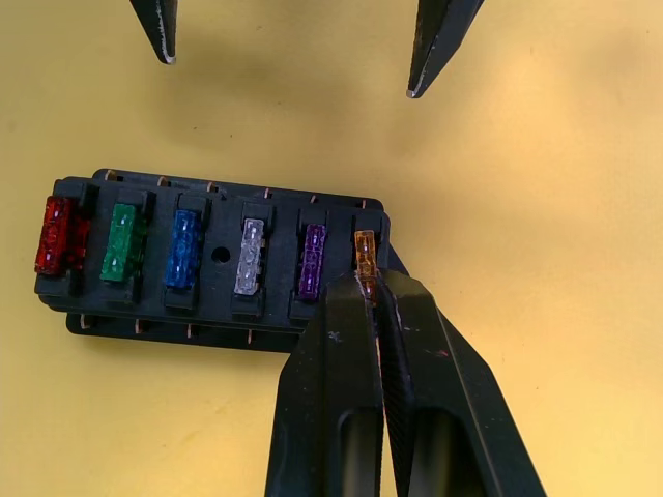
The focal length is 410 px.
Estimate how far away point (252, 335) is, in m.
0.112
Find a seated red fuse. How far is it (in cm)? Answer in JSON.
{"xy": [65, 230], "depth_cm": 9.5}
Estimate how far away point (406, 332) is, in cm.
7.0
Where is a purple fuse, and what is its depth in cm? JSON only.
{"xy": [316, 232], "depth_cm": 10.2}
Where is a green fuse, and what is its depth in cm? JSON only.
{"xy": [122, 259], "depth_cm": 9.4}
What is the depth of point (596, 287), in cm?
13.5
